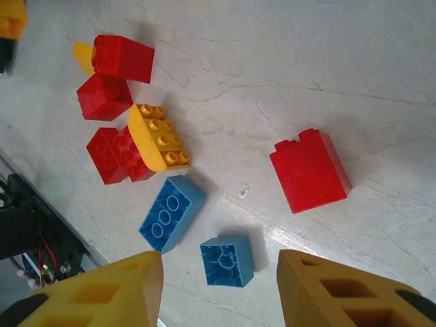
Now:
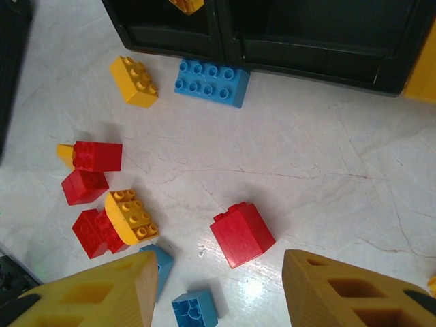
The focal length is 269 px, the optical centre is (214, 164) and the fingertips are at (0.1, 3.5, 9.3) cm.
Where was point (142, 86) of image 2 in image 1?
out of view
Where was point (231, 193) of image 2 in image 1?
[298, 119]
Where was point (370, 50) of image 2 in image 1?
out of view
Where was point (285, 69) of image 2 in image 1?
out of view
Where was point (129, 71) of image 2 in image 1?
out of view
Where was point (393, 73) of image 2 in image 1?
out of view
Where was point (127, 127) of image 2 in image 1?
[163, 26]
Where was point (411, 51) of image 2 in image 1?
out of view
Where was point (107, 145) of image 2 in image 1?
[137, 44]
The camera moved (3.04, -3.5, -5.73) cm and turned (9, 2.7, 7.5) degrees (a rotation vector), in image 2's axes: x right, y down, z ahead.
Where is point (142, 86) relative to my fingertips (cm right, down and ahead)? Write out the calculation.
Same point in image 1: out of view, so can't triangulate
Estimated depth ≈ 26.5 cm
Right of the camera ≈ -7.2 cm
Down from the camera ≈ -7.8 cm
From the fingertips = (right, down, depth) - fingertips = (-7.2, -7.8, 26.5) - (0.1, 3.5, 9.3) = (-7.3, -11.3, 17.2) cm
If I closed now, would that point be between the fingertips? no
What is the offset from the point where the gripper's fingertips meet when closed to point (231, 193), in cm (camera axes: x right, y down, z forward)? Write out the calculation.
Same point in image 1: (298, 119)
Lens distortion: small
Corrected for the turn = (298, 119) rotated by (-9, -2.7, -7.5) degrees = (279, 152)
Parallax in x = 279 - 231 = 48 px
Pixels from centre = 279 - 214 = 65 px
Depth = (focal length * move right - pixels from centre * move ahead) / parallax = (269 * 3.04 - 65 * (-5.73)) / 48 = (817.76 - (-372.45)) / 48 = 1190.21 / 48 = 24.8 cm
Right of the camera = (x - centre x) * depth / focal length = (231 - 214) * 24.8 / 269 = 1.6 cm
Down from the camera = (y - centre y) * depth / focal length = (193 - 164) * 24.8 / 269 = 2.7 cm
From the fingertips = (right, down, depth) - fingertips = (1.6, 2.7, 24.8) - (0.1, 3.5, 9.3) = (1.5, -0.8, 15.5) cm
If I closed now, would that point be between the fingertips? no
